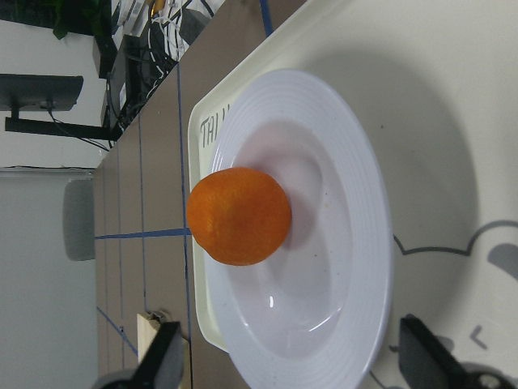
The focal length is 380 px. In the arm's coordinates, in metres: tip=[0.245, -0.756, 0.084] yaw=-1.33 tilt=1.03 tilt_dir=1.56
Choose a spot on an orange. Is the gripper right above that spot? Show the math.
Orange: pixel (238, 207)
Where the gripper would land: (367, 315)
Gap right in the picture: about -0.091 m
Gap up in the picture: about 0.060 m
Picture right, in the arm's axes = (cos(yaw), sin(yaw)) = (cos(-1.33), sin(-1.33)) = (0.238, -0.971)
Picture up, in the arm's axes = (-sin(yaw), cos(yaw)) = (0.971, 0.238)
Move = gap right * picture right + gap up * picture up = -0.091 * (0.238, -0.971) + 0.060 * (0.971, 0.238) = (0.037, 0.103) m
New position = tip + move = (0.245, -0.756) + (0.037, 0.103) = (0.282, -0.653) m
Distance to move = sqrt(0.037^2 + 0.103^2) = 0.109 m
Lined up (within 0.02 m)? 0.109 >= 0.02, so no
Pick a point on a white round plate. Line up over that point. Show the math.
White round plate: pixel (301, 315)
Where the gripper would land: (367, 315)
Gap right in the picture: about -0.093 m
Gap up in the picture: about -0.019 m
Picture right, in the arm's axes = (cos(yaw), sin(yaw)) = (cos(-1.33), sin(-1.33)) = (0.238, -0.971)
Picture up, in the arm's axes = (-sin(yaw), cos(yaw)) = (0.971, 0.238)
Move = gap right * picture right + gap up * picture up = -0.093 * (0.238, -0.971) + (-0.019) * (0.971, 0.238) = (-0.041, 0.086) m
New position = tip + move = (0.245, -0.756) + (-0.041, 0.086) = (0.204, -0.670) m
Distance to move = sqrt((-0.041)^2 + 0.086^2) = 0.095 m
Lined up to begin with (within 0.02 m)? 0.095 >= 0.02, so no
